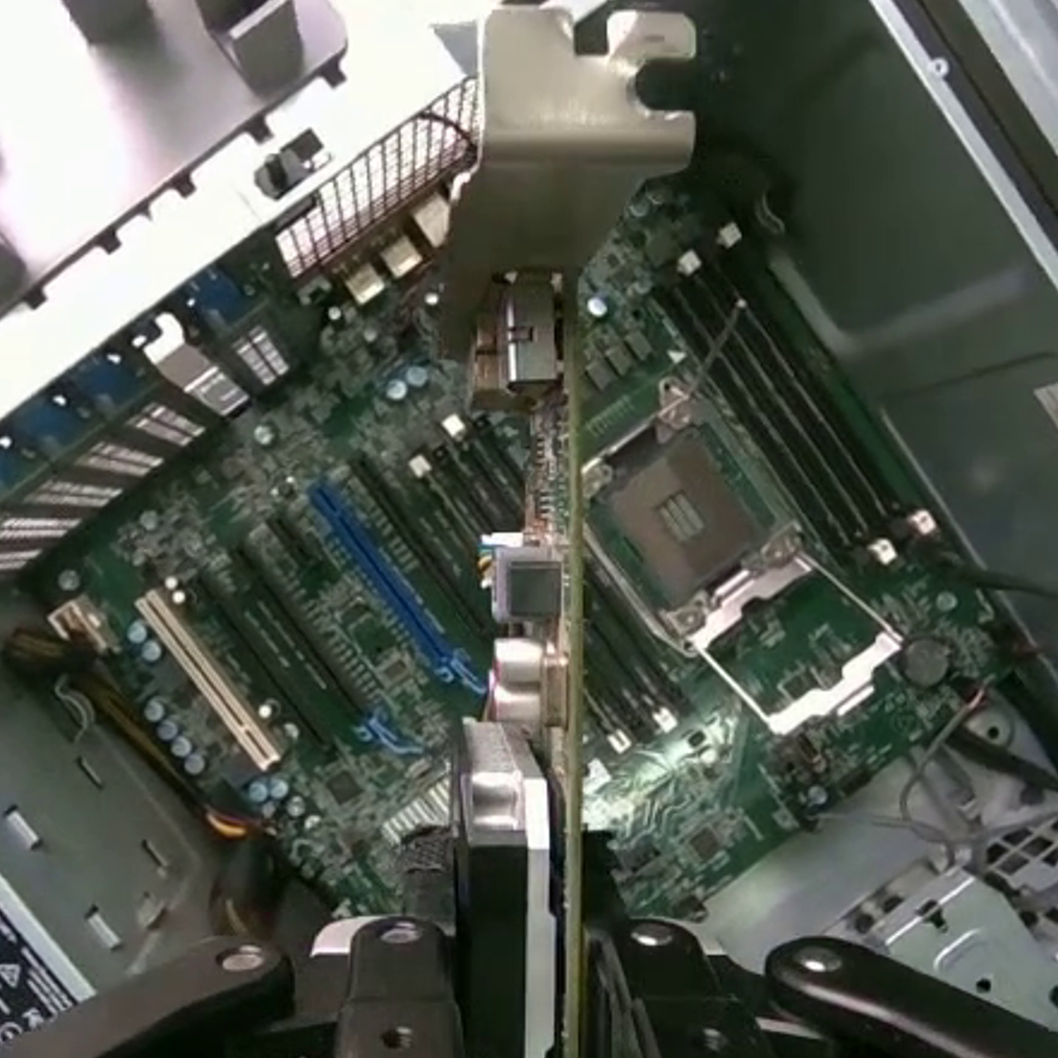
What's the actual width across the processor chip @ (675, 505)? Report lengths in mm. Reply in plain English.
About 47 millimetres.
How far is it from the processor chip @ (675, 505) over to the motherboard @ (286, 596)? Report lengths in mm. Reply in plain English.
Best guess: 167 millimetres.
What is the distance between the camera and the processor chip @ (675, 505)? Report lengths in mm. Reply in plain English.
Roughly 399 millimetres from the viewpoint.
Please estimate the real-world length of the processor chip @ (675, 505), taking its longest visible dimension. Report lengths in mm. Reply in plain English.
66 millimetres.
